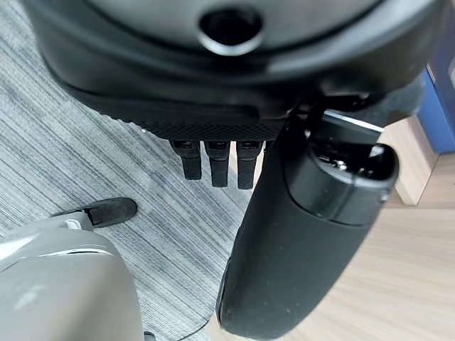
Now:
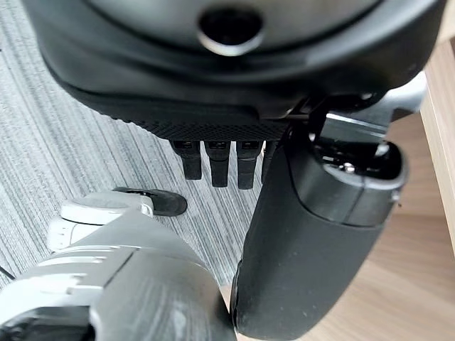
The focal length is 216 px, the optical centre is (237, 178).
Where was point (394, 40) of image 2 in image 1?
on the gripper
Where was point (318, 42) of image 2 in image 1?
on the gripper
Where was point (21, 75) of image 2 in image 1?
out of view
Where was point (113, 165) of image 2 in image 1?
[34, 199]
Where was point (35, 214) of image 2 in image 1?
out of view
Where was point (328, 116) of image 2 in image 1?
moved
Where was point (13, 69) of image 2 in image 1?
out of view
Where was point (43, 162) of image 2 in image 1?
out of view
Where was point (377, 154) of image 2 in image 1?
on the gripper
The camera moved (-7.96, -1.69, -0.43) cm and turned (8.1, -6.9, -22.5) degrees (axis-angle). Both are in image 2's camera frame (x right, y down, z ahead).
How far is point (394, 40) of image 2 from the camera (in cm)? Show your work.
In image 1: it moves with the camera, so can't triangulate
Depth ~ 3.9 cm
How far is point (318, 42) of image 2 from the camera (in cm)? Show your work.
In image 1: it moves with the camera, so can't triangulate
Depth ~ 4.0 cm
